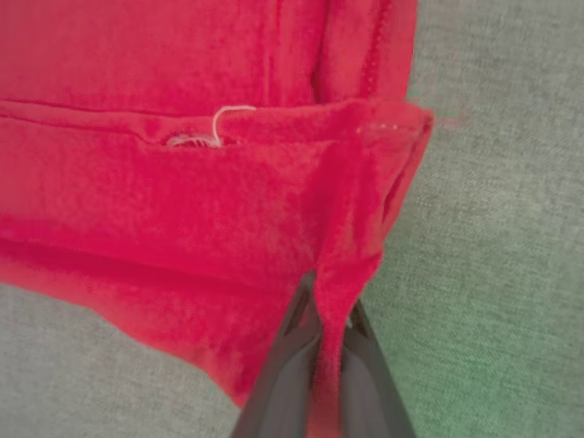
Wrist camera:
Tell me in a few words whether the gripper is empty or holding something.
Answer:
Holding cloth
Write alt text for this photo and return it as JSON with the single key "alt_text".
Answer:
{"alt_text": "A gripper pinches a piece of red cloth with a frayed spot and a loose pale thread, over a grey-green woven surface."}
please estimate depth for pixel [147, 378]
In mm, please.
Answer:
Approximately 124 mm.
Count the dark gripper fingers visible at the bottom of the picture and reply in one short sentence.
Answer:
There are two dark gripper fingers.
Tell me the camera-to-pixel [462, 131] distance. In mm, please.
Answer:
Approximately 99 mm.
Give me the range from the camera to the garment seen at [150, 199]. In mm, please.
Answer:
Approximately 118 mm.
